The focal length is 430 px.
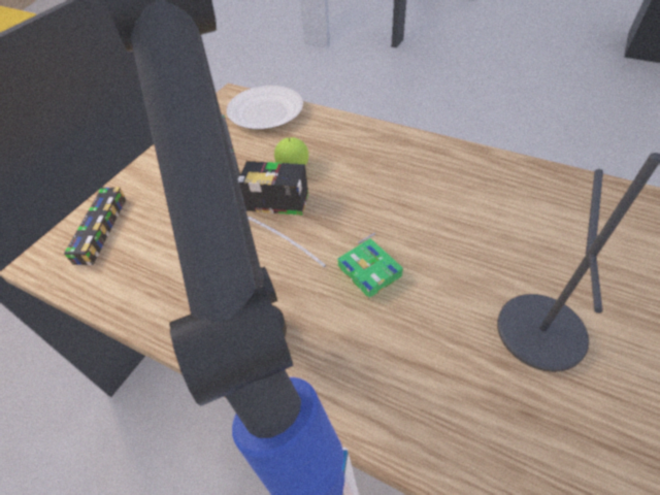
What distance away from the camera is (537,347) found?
0.663 meters

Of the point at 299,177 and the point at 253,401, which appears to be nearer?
the point at 253,401

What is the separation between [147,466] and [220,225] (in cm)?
140.5

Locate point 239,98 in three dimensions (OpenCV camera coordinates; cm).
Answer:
(-23.9, -39.5, 114.8)

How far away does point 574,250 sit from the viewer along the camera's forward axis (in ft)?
2.611

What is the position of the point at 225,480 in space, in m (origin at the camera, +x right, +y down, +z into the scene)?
(-0.321, 0.714, 1.331)

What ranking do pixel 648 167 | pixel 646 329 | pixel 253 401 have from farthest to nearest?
pixel 646 329, pixel 648 167, pixel 253 401

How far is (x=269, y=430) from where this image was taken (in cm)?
29.0

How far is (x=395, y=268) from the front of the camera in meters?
0.756

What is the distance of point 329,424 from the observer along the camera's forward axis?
0.324 metres

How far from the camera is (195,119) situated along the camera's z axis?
0.262 m

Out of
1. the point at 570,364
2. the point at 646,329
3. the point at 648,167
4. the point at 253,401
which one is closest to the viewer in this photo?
the point at 253,401

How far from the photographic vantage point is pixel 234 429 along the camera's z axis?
0.309 meters

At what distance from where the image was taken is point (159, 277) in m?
0.802

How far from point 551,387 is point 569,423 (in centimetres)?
5.2

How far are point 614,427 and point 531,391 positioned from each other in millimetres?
110

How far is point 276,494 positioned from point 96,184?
1.110 m

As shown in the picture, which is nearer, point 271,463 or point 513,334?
point 271,463

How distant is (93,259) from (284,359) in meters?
0.709

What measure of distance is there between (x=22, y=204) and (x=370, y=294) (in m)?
0.858

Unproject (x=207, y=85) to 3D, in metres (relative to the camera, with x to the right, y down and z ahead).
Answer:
(-0.078, -0.104, 0.276)

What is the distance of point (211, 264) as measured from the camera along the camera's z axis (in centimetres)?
25.7
